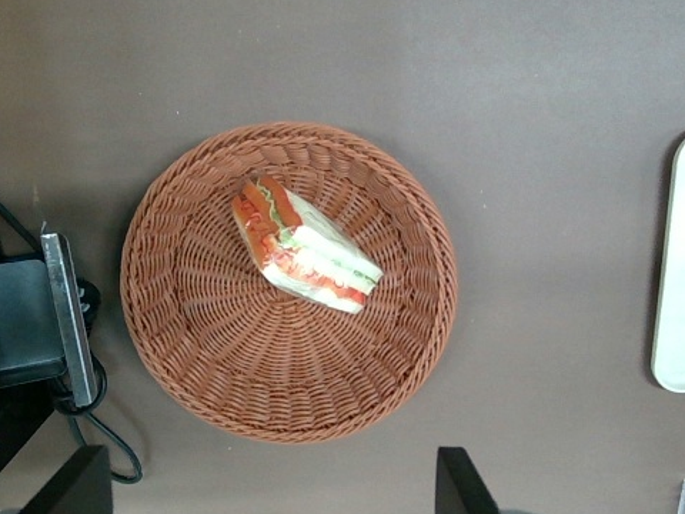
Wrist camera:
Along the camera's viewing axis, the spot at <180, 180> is 18 inches out.
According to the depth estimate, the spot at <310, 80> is 19 inches from the camera.
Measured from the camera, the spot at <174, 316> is 20 inches away.
